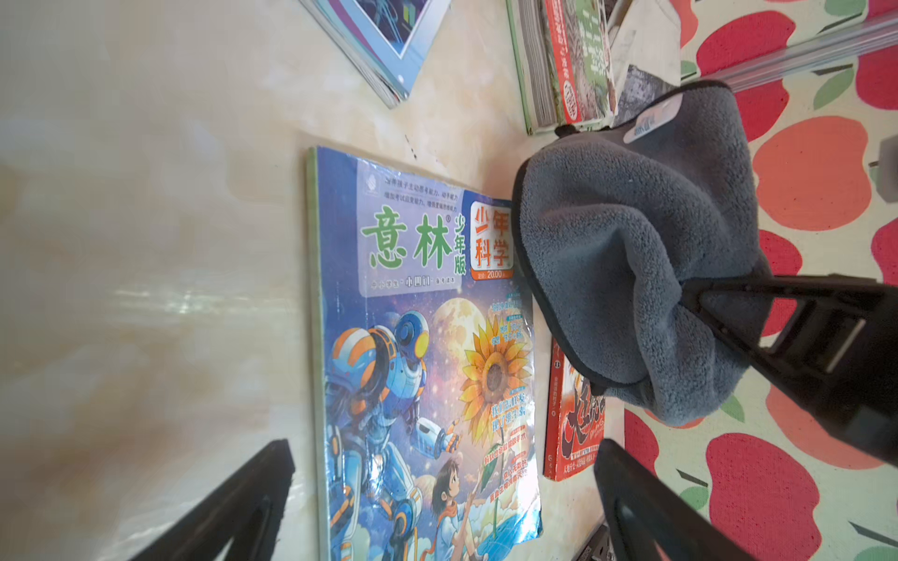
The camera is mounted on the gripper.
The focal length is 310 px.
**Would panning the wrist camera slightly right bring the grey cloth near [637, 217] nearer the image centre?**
yes

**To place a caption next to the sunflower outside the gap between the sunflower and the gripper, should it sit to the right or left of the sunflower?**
right

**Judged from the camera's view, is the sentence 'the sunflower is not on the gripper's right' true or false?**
false

